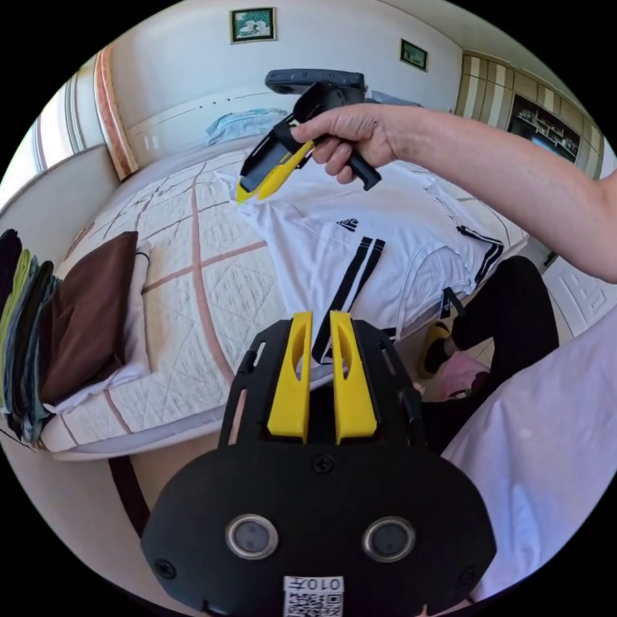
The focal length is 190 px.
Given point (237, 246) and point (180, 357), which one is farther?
point (237, 246)

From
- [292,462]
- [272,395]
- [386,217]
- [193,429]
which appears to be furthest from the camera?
[386,217]

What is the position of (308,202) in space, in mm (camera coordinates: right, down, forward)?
(-1, -201, 335)

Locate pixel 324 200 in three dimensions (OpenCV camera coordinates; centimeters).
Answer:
(2.9, -20.6, 33.7)

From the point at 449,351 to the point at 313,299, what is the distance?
0.703 meters

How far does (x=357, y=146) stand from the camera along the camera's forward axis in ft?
0.645

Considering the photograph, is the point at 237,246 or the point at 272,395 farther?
the point at 237,246

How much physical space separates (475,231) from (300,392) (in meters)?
0.478

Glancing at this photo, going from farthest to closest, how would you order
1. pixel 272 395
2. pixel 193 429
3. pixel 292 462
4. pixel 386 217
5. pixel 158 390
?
pixel 386 217 → pixel 193 429 → pixel 158 390 → pixel 272 395 → pixel 292 462

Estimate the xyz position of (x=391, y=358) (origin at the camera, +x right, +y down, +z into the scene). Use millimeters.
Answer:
(40, 24, 85)

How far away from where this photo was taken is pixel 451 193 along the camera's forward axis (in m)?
0.414

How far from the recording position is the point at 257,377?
0.078 metres

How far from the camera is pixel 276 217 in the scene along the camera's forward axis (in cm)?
29.3

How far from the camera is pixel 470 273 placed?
0.315 m

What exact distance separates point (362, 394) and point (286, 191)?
41.9cm

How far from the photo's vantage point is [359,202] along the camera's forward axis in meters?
0.334

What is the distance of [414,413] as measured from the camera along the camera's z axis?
2.39 inches

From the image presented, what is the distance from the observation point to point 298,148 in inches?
6.82

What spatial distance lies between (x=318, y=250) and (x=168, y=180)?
2.911ft

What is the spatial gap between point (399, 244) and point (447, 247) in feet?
0.354

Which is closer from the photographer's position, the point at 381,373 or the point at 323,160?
the point at 381,373

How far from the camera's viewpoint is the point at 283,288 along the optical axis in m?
0.232

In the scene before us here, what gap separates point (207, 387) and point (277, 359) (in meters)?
0.175
